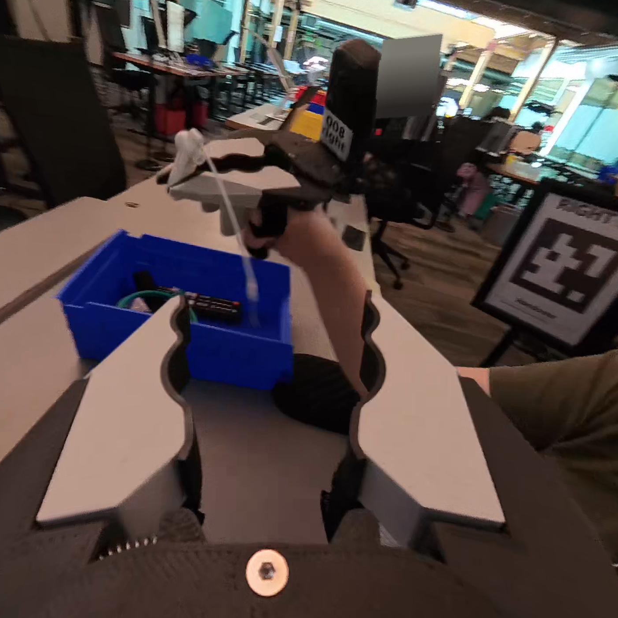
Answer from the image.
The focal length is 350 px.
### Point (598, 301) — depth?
77 cm

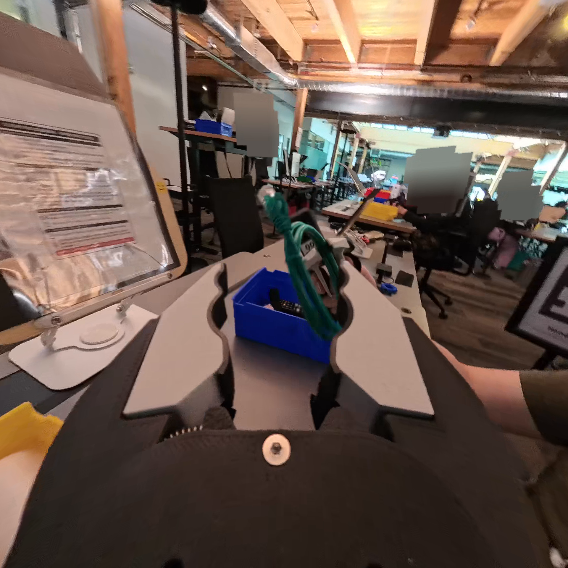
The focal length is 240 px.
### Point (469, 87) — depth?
442 cm

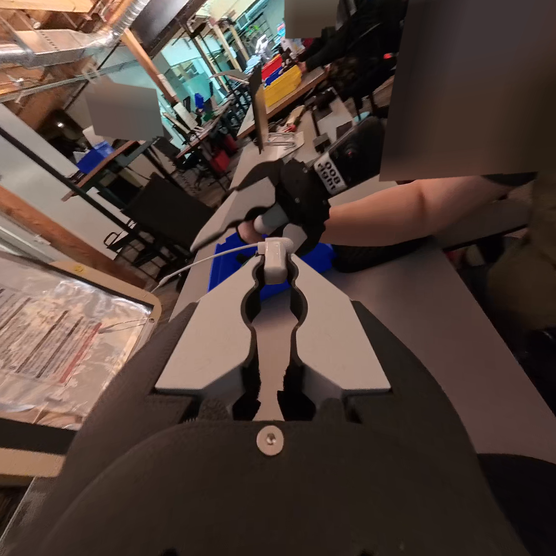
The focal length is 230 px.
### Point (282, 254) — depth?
14 cm

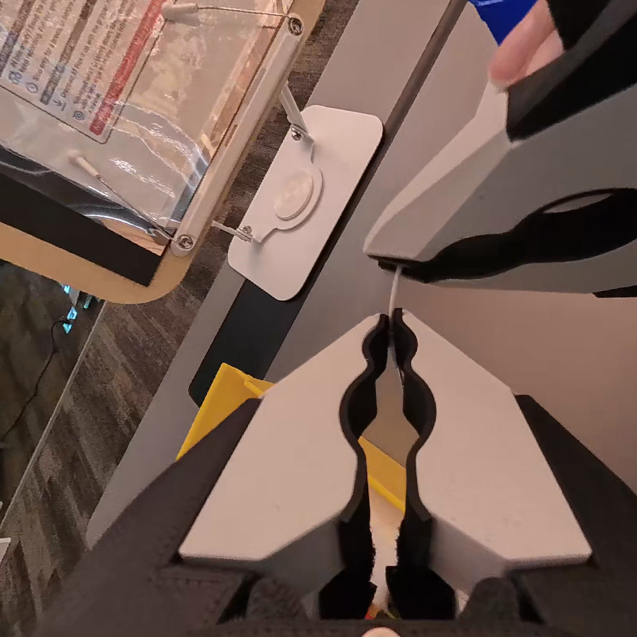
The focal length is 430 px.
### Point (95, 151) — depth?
37 cm

